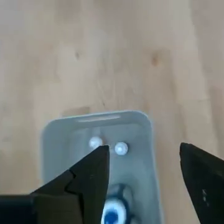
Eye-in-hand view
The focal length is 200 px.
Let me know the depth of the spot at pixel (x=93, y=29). It's roughly 0.35 metres from the lens.
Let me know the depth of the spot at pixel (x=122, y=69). It's roughly 0.33 metres from the lens.
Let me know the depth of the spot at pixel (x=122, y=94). It's roughly 0.32 metres from the lens.
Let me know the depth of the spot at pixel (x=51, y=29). It's roughly 0.36 metres from the lens.
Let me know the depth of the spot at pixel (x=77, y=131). It's roughly 0.32 metres from the lens.
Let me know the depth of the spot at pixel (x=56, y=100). It's roughly 0.34 metres from the lens.
